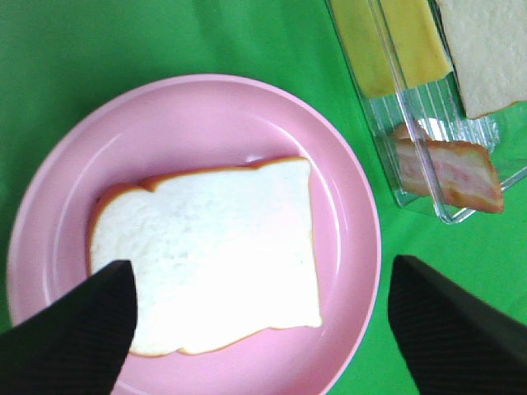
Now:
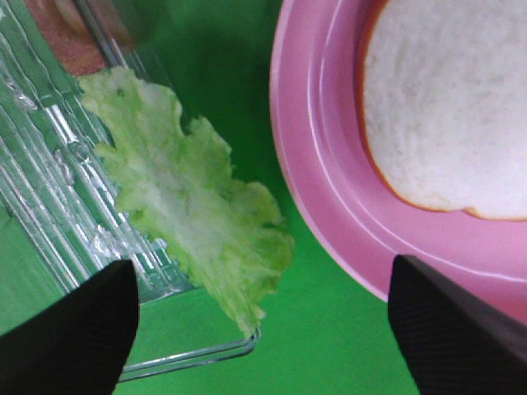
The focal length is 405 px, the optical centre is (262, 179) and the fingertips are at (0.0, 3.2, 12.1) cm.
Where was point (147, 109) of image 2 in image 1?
out of view
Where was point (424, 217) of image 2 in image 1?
[147, 363]
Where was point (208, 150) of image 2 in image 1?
out of view
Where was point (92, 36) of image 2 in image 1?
out of view
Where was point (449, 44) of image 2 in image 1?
[150, 234]
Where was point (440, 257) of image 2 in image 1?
[158, 393]
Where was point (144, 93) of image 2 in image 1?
out of view
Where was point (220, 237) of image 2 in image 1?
out of view
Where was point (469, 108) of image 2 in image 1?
[169, 275]
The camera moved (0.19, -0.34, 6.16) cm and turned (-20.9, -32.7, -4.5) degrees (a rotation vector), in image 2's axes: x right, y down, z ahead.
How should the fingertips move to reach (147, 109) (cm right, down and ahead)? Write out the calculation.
Match in image 1: out of view, so can't triangulate
Estimated depth ≈ 13.7 cm
Right of the camera = (x - centre x) × depth / focal length = (147 - 262) × 13.7 / 405 = -3.9 cm
Down from the camera = (y - centre y) × depth / focal length = (109 - 179) × 13.7 / 405 = -2.4 cm
Offset = (right, down, depth) - fingertips = (-3.9, -2.4, 13.7) - (0.0, 3.2, 12.1) = (-3.9, -5.6, 1.6) cm
Is that point where the fingertips would close? no
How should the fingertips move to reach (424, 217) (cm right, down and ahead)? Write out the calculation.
Match in image 1: (147, 363)
Lens distortion: too large to triangulate
Estimated depth ≈ 17.9 cm
Right of the camera = (x - centre x) × depth / focal length = (424 - 262) × 17.9 / 405 = 7.2 cm
Down from the camera = (y - centre y) × depth / focal length = (217 - 179) × 17.9 / 405 = 1.7 cm
Offset = (right, down, depth) - fingertips = (7.2, 1.7, 17.9) - (0.0, 3.2, 12.1) = (7.2, -1.5, 5.8) cm
Is that point where the fingertips would close? no
